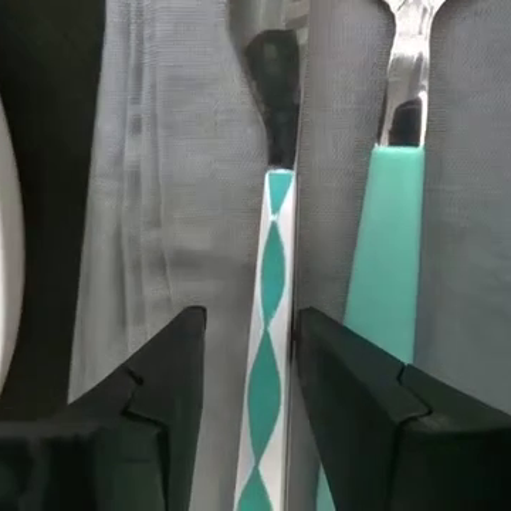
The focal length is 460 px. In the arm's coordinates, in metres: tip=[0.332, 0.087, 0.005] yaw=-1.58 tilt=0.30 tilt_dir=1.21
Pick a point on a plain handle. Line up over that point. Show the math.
Plain handle: pixel (393, 226)
Spot straight below the gripper: (260, 331)
Offset right in the image ≈ 0.028 m
Offset up in the image ≈ 0.026 m
Image right, in the arm's axes = (cos(yaw), sin(yaw)) = (cos(-1.58), sin(-1.58)) = (-0.009, -1.000)
Image up, in the arm's axes = (-sin(yaw), cos(yaw)) = (1.000, -0.009)
Move = offset right * image right + offset up * image up = 0.028 * (-0.009, -1.000) + 0.026 * (1.000, -0.009) = (0.026, -0.028) m
Goal = tip + move = (0.332, 0.087) + (0.026, -0.028) = (0.358, 0.059) m
Length of the move = sqrt(0.026^2 + (-0.028)^2) = 0.038 m
Lined up before the move (within 0.02 m)? 0.038 >= 0.02, so no
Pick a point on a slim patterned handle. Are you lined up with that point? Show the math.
Slim patterned handle: pixel (264, 284)
Spot straight below the gripper: (260, 331)
Offset right in the image ≈ 0.000 m
Offset up in the image ≈ 0.011 m
Image right, in the arm's axes = (cos(yaw), sin(yaw)) = (cos(-1.58), sin(-1.58)) = (-0.009, -1.000)
Image up, in the arm's axes = (-sin(yaw), cos(yaw)) = (1.000, -0.009)
Move = offset right * image right + offset up * image up = 0.000 * (-0.009, -1.000) + 0.011 * (1.000, -0.009) = (0.011, 0.000) m
Goal = tip + move = (0.332, 0.087) + (0.011, 0.000) = (0.343, 0.087) m
Length of the move = sqrt(0.011^2 + 0.000^2) = 0.011 m
Lined up (within 0.02 m)? 0.011 < 0.02, so yes
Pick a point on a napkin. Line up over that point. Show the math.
Napkin: pixel (148, 213)
Spot straight below the gripper: (260, 331)
Offset right in the image ≈ -0.030 m
Offset up in the image ≈ 0.025 m
Image right, in the arm's axes = (cos(yaw), sin(yaw)) = (cos(-1.58), sin(-1.58)) = (-0.009, -1.000)
Image up, in the arm's axes = (-sin(yaw), cos(yaw)) = (1.000, -0.009)
Move = offset right * image right + offset up * image up = -0.030 * (-0.009, -1.000) + 0.025 * (1.000, -0.009) = (0.025, 0.030) m
Goal = tip + move = (0.332, 0.087) + (0.025, 0.030) = (0.357, 0.117) m
Length of the move = sqrt(0.025^2 + 0.030^2) = 0.039 m
Lined up before the move (within 0.02 m)? 0.039 >= 0.02, so no
